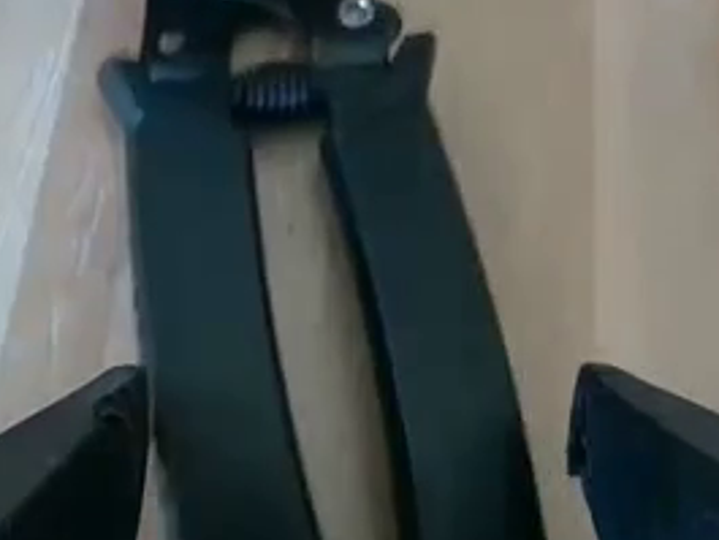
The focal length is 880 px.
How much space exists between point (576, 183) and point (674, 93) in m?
0.028

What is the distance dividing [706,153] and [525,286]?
1.72 inches

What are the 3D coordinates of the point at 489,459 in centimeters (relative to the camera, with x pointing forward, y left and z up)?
(11.7, -1.7, -2.5)

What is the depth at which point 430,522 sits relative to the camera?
113 mm

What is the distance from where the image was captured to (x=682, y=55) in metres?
0.160

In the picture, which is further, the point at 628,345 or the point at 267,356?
the point at 628,345

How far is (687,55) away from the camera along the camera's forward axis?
0.161 metres

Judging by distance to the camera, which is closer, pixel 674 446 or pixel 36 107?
pixel 674 446

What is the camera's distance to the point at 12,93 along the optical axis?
0.128 m

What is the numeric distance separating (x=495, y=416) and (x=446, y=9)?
0.235ft

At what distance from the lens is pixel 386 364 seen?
0.396ft

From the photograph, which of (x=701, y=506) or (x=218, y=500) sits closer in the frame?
(x=701, y=506)

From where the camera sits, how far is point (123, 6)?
0.137 meters

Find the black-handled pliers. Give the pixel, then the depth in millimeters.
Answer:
(221, 383), 114 millimeters

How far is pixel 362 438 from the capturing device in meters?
0.125

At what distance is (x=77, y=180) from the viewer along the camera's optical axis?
0.416 ft

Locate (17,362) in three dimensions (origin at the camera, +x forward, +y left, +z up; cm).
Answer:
(11.7, 4.7, -1.3)

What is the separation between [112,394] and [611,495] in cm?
5.5
